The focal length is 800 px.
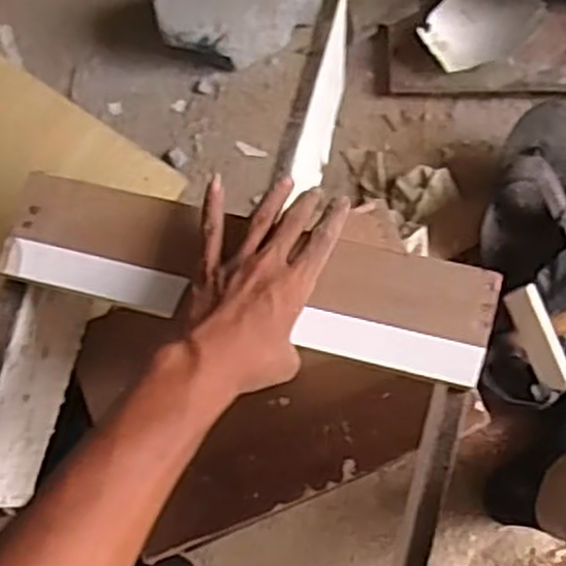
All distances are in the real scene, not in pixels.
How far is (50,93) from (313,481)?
550 millimetres

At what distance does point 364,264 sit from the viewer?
1.851ft

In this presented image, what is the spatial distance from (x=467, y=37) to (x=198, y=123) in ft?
1.106

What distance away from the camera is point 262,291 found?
1.685 ft

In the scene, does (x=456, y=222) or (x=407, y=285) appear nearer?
(x=407, y=285)

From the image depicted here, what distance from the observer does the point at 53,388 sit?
0.688 m

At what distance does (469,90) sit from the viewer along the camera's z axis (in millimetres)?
1000

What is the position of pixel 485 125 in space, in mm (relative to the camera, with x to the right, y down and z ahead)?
(246, -189, 1009)

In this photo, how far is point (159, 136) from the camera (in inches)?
40.18

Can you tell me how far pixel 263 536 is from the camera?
886mm

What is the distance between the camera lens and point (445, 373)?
549 mm

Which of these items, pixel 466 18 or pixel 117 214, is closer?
pixel 117 214

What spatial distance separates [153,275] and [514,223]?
0.476 meters

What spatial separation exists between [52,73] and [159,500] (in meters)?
0.773

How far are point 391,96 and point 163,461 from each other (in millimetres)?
696

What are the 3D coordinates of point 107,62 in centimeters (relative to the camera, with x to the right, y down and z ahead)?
(-22.6, -28.1, 105.7)

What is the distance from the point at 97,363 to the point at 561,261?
1.587ft

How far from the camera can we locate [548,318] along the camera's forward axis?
2.753 ft

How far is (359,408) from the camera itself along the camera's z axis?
704 mm

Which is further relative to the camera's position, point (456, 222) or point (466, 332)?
point (456, 222)

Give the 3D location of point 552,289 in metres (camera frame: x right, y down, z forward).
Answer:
(0.278, 0.009, 0.844)

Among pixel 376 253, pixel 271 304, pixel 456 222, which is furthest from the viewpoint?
pixel 456 222

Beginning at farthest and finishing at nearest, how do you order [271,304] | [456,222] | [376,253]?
[456,222] > [376,253] > [271,304]
